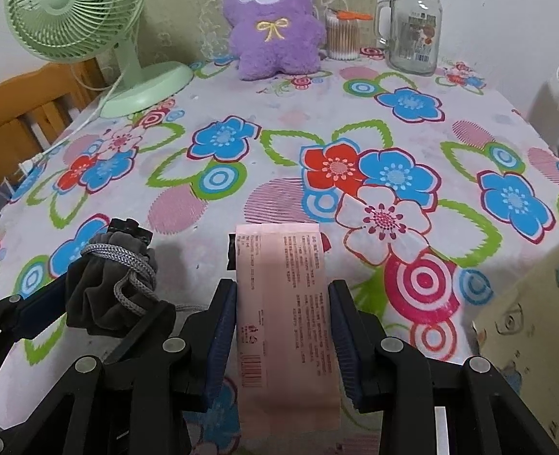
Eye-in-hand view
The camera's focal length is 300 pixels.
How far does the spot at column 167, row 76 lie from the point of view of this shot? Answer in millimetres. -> Relative to the camera, the spot at column 167, row 76 sits at a depth of 405mm.
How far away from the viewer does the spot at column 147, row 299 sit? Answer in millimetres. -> The distance from the camera to the spot at column 147, row 299 is 132mm.
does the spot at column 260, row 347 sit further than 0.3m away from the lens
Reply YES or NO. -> NO
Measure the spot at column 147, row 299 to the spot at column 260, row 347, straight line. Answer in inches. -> The real-world distance between the spot at column 147, row 299 and the spot at column 260, row 347 is approximately 2.4in.
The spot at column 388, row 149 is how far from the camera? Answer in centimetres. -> In camera coordinates, the spot at column 388, row 149 has a depth of 25.7cm.
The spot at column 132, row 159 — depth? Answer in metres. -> The camera sees the spot at column 132, row 159 at a depth of 0.297m.
